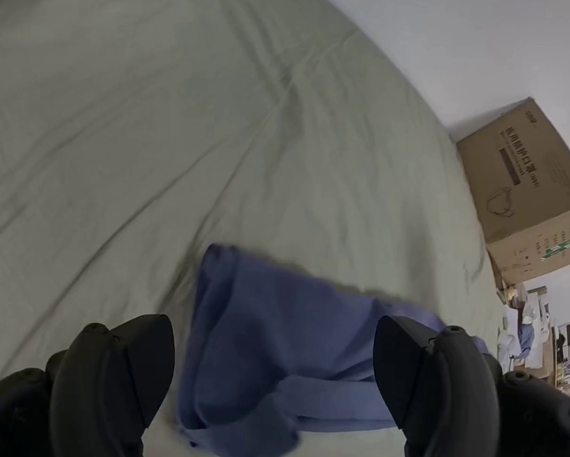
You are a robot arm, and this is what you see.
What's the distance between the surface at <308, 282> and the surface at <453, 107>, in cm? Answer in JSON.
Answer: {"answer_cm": 125.3}
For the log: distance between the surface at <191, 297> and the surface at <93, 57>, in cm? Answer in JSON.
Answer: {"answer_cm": 22.1}
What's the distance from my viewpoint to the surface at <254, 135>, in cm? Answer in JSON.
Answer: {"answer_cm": 25.2}
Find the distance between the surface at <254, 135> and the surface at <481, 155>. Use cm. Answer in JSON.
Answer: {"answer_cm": 123.1}
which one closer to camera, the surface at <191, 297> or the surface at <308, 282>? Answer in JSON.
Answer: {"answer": "surface at <191, 297>"}
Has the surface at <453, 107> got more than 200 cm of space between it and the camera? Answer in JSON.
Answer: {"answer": false}
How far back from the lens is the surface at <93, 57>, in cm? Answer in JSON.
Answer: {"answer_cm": 16.1}
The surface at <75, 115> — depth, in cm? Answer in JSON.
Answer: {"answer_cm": 14.5}
